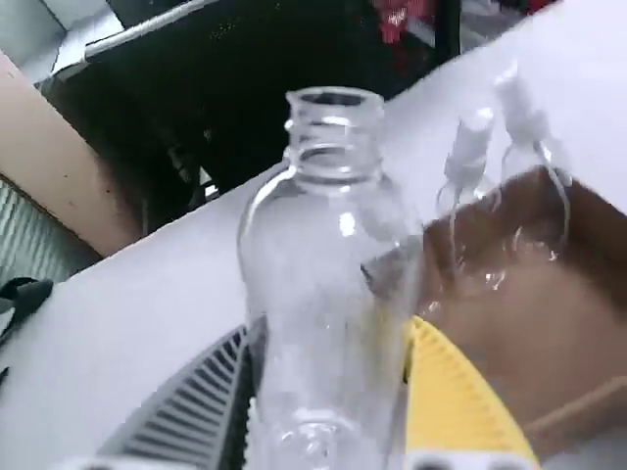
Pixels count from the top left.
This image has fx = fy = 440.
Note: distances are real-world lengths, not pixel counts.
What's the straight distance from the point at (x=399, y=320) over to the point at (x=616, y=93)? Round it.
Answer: 38 cm or so.
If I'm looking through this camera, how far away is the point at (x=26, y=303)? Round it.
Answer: It's roughly 40 cm from the lens.
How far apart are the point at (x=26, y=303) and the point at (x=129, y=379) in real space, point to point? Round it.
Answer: It comes to 14 cm.
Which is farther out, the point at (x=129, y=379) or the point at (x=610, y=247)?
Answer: It's the point at (x=129, y=379).
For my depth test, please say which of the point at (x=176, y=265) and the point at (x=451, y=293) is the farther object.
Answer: Farther: the point at (x=176, y=265)
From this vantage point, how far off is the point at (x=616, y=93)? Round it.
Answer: The camera is 37 cm from the point at (x=616, y=93).
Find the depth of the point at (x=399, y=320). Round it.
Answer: Somewhere near 11 cm.
